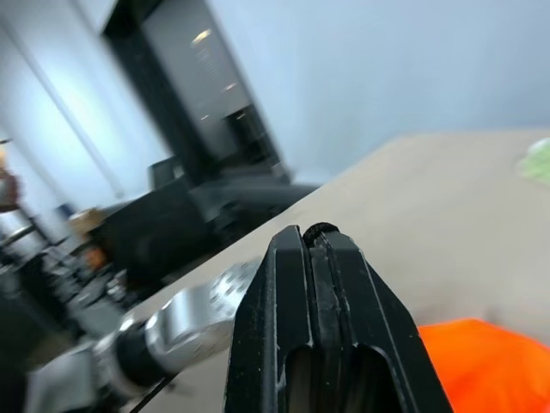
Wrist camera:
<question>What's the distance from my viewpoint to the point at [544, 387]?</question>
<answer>22.2 cm</answer>
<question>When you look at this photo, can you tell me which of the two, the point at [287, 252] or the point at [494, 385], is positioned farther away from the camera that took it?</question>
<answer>the point at [494, 385]</answer>
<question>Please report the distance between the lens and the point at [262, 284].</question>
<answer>7.0 cm</answer>
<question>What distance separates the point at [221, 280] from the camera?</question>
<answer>28.5 cm</answer>
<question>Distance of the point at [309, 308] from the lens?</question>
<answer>6.3 cm</answer>
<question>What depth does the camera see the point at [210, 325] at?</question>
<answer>25.5 cm</answer>
